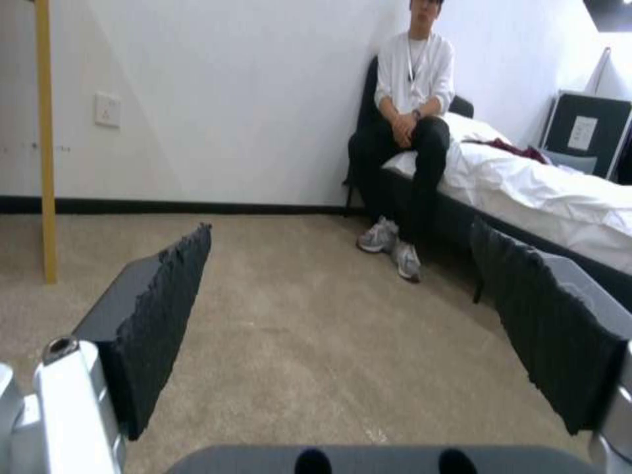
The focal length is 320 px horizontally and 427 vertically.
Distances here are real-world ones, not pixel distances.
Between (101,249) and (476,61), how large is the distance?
2797 millimetres

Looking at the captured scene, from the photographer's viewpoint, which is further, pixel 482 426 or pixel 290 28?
pixel 290 28

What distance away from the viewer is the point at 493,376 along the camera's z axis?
3.631 feet

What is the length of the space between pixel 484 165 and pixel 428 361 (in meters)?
0.921

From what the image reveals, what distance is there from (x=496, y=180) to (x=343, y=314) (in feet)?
3.145

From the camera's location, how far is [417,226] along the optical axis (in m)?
1.794

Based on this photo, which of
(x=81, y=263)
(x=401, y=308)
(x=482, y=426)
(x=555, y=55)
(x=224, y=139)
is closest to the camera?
(x=482, y=426)

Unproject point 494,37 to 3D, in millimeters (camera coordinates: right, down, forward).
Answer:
(1487, -1263, 2670)

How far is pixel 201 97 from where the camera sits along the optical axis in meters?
1.536

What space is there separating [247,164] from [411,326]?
1073 millimetres

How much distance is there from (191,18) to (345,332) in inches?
48.09

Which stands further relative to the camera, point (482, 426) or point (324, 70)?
point (324, 70)

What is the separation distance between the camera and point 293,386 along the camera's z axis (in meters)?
0.835

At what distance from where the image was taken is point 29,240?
1.082 m

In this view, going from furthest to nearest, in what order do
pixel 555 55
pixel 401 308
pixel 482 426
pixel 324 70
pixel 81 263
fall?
pixel 555 55
pixel 324 70
pixel 401 308
pixel 81 263
pixel 482 426

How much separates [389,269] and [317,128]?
81.3 centimetres

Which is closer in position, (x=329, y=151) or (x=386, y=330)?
(x=386, y=330)

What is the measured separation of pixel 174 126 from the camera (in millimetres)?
1487

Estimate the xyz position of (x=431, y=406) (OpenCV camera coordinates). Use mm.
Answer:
(324, 356, 901)

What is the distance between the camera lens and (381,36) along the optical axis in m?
2.145

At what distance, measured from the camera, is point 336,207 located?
228.8cm

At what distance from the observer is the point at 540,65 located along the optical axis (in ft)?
10.618

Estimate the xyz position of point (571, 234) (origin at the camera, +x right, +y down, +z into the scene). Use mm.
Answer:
(1079, -13, 1350)
